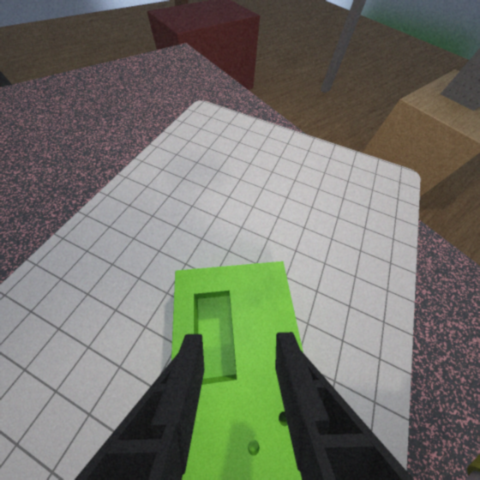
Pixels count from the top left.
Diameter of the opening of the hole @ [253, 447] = 6 millimeters
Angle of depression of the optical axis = 63°
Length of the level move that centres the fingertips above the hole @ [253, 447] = 48 millimeters
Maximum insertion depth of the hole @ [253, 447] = 5 millimeters
